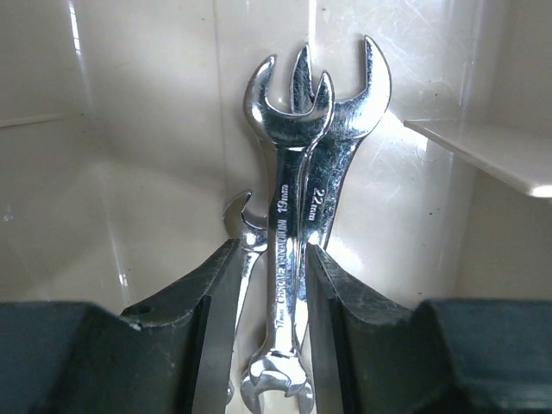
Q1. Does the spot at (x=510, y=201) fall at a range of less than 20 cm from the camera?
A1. Yep.

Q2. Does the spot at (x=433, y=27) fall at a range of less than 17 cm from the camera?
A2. Yep.

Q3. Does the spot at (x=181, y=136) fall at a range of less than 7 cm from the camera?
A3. Nope.

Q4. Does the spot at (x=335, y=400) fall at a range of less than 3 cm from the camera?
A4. Nope.

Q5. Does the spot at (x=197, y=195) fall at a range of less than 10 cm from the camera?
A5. Nope.

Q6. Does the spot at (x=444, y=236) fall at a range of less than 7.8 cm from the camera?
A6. Nope.

